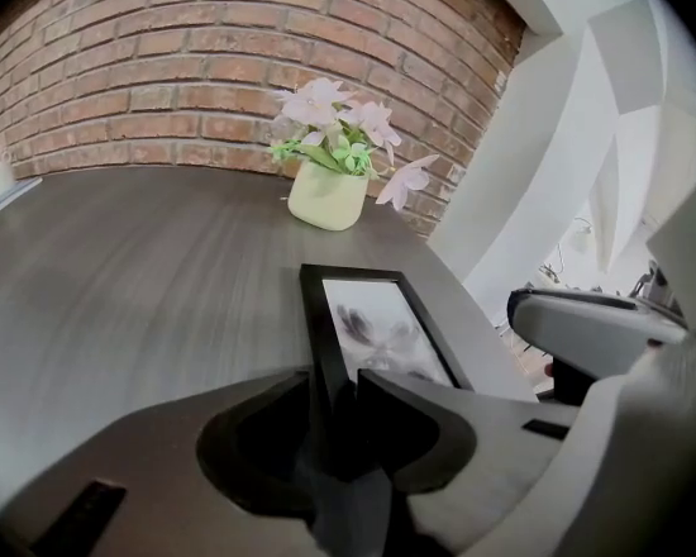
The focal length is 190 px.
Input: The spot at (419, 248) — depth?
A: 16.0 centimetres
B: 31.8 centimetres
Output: B
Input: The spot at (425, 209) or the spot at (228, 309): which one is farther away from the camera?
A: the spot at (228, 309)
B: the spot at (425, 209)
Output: B
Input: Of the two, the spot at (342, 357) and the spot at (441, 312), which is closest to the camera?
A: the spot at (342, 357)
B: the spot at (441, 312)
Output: A
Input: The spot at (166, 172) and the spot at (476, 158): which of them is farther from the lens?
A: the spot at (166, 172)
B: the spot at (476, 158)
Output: B
